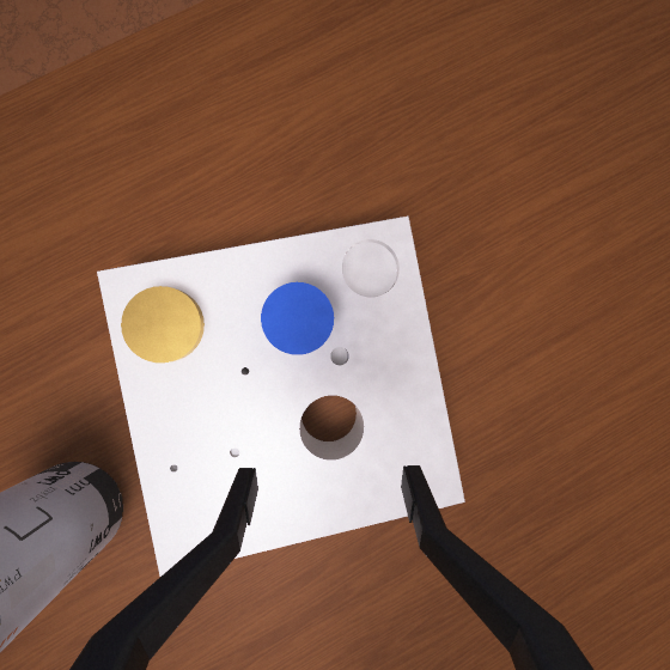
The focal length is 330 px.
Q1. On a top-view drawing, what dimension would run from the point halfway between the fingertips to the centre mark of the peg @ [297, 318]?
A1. 6 centimetres

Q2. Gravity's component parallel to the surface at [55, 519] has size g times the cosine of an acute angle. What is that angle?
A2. 0 degrees

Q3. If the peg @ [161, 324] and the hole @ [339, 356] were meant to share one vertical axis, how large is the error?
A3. 12 centimetres

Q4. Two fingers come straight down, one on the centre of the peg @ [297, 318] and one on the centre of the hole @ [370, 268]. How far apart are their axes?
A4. 6 centimetres

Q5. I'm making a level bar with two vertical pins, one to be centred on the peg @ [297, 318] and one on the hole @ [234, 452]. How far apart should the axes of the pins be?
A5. 10 centimetres

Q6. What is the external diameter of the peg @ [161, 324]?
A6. 5 centimetres

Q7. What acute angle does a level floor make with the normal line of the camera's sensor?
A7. 86 degrees

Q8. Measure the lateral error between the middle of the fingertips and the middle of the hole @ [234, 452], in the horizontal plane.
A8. 7 centimetres

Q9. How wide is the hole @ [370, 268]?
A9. 4 centimetres

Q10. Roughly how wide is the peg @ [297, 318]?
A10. 4 centimetres

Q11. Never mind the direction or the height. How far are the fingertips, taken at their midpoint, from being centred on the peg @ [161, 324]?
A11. 12 centimetres

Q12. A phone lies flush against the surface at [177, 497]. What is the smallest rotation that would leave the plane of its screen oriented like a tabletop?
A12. 0 degrees

